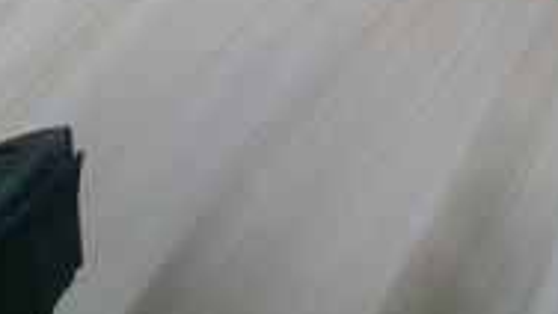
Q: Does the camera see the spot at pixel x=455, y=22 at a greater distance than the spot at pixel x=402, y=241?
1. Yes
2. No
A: 1
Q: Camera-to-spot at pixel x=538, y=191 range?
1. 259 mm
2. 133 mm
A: 2
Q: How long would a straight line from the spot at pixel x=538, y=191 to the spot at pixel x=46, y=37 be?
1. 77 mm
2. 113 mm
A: 2
